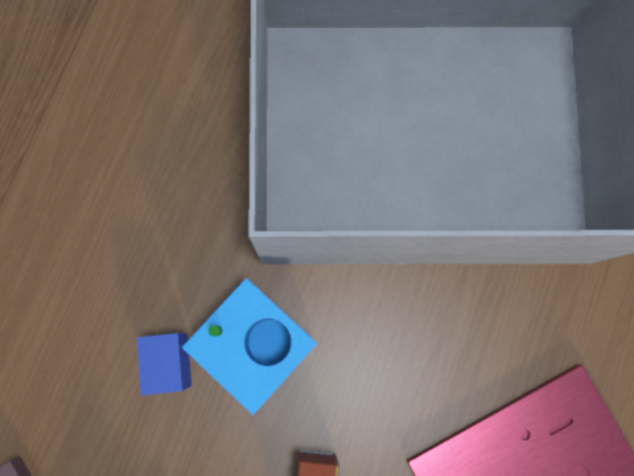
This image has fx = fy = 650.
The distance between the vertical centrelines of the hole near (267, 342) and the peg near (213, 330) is 34 millimeters.
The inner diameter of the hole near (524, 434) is 8 millimeters.
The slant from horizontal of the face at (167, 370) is 0°.
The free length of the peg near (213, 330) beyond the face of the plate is 19 millimeters.
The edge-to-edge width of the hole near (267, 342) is 31 millimeters.
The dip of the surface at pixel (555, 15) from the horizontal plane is 90°.
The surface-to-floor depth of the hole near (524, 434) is 5 millimeters.
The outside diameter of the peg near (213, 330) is 7 millimeters.
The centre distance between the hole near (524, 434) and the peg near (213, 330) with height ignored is 233 millimeters.
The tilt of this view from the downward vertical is 9°.
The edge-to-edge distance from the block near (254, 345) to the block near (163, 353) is 7 millimeters.
